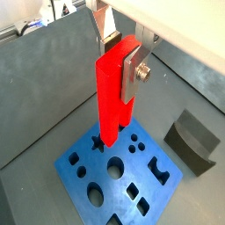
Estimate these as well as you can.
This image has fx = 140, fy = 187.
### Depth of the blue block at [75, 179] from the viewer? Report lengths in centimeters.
It's 32.1 centimeters away.

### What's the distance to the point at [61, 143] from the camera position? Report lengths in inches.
16.3 inches from the camera.

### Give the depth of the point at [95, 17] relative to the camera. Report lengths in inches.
The depth is 4.8 inches.

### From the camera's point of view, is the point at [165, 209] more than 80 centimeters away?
No

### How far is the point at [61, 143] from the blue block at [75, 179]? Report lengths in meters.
That's roughly 0.124 meters.

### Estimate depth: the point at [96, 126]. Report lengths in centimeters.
38.6 centimeters.

